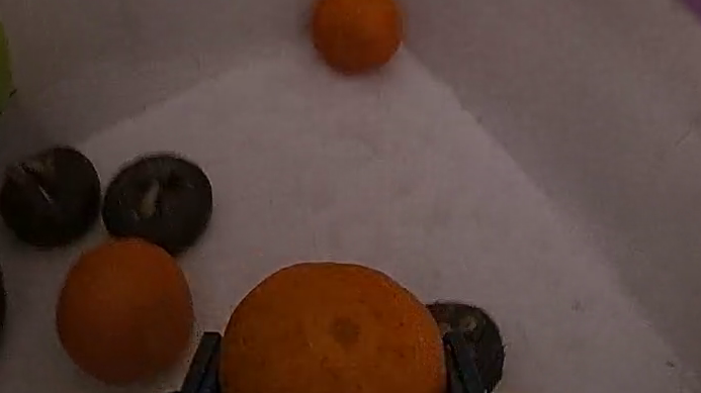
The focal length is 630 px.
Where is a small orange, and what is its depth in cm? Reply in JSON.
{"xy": [122, 301], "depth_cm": 17.2}
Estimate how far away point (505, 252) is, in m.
0.225
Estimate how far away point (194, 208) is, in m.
0.211
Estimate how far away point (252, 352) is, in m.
0.100
